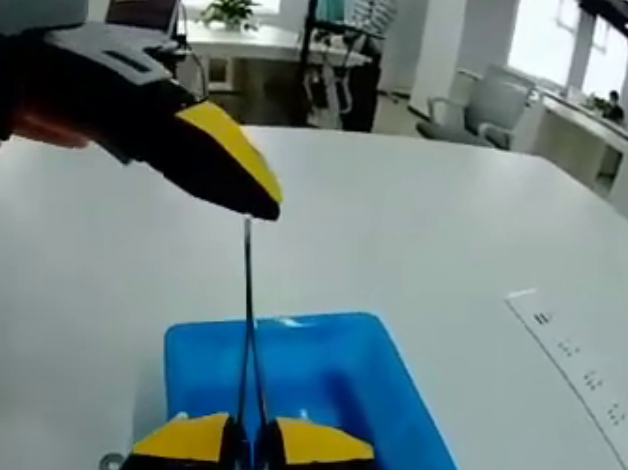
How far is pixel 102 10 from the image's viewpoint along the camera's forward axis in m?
3.275

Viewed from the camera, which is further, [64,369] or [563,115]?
[563,115]

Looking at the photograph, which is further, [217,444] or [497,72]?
[497,72]

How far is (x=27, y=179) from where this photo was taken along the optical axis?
1.258 feet

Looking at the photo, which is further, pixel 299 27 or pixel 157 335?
pixel 299 27

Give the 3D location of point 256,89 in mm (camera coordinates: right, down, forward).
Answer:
(-392, -1055, 2708)

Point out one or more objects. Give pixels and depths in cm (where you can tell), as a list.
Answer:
- tweezers [249, 316]
- container [328, 399]: 23.0 cm

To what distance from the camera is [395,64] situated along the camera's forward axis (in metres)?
4.447

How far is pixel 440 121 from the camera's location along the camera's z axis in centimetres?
259.6

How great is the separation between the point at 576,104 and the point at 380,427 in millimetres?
5355

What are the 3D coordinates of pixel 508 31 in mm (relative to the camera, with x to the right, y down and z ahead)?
(2232, -2215, 3596)

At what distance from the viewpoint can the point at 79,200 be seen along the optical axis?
0.366m

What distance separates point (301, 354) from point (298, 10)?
14.546 ft

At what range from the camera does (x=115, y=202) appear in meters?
0.375

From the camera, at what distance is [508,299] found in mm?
358

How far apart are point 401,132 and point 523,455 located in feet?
11.575

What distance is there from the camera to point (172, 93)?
0.132 meters

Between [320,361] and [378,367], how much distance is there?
40 mm
